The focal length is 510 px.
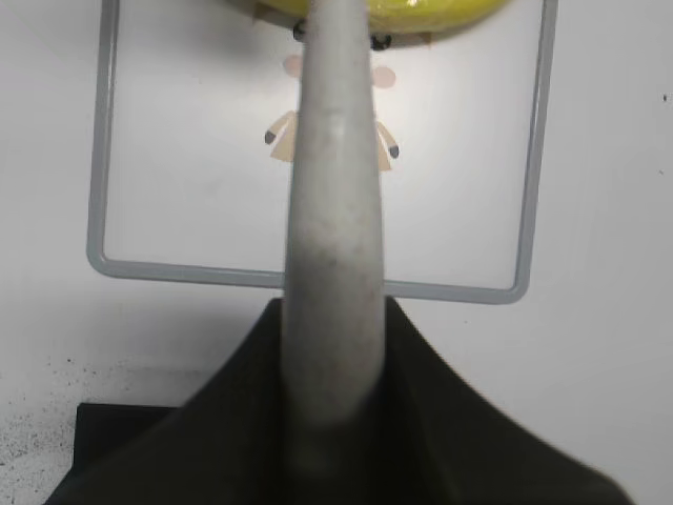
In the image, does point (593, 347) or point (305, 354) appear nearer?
point (305, 354)

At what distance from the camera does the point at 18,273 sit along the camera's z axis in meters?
0.252

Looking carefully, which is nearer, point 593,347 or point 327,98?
point 327,98

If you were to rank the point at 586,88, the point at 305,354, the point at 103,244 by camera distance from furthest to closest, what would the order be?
1. the point at 586,88
2. the point at 103,244
3. the point at 305,354

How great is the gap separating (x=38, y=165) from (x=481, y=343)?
0.788 ft

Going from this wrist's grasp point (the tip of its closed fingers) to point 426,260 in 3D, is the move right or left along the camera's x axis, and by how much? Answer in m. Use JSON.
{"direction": "right", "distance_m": 0.047}

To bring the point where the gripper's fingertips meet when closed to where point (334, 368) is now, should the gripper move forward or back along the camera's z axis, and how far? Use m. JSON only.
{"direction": "back", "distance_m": 0.038}

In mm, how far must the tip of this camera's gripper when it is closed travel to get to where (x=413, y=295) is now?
152

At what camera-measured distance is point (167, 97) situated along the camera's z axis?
24.9 centimetres

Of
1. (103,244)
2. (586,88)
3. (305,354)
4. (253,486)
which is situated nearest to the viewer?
(253,486)

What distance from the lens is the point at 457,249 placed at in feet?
0.880

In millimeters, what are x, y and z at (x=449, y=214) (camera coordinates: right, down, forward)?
(57, -10, 267)

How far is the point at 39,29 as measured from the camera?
246 millimetres

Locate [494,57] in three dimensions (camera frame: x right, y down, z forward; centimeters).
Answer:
(7.9, -8.9, 26.4)

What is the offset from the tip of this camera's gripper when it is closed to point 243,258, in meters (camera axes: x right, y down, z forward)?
(-0.046, -0.013, 0.136)

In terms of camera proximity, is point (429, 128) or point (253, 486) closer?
point (253, 486)

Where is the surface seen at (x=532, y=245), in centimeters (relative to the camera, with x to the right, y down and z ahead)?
(10.2, 0.7, 27.3)

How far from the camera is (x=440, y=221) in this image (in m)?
0.266

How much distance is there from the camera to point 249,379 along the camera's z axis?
84 mm

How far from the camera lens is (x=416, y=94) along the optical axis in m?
0.261

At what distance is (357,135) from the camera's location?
0.086 m

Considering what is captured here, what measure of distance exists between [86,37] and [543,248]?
0.253 meters

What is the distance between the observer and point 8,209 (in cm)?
24.9

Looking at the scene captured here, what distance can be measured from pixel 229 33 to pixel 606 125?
20.0cm

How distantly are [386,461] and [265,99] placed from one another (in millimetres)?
199

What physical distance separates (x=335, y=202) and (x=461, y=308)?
0.683 ft

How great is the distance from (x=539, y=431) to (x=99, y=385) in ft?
0.763
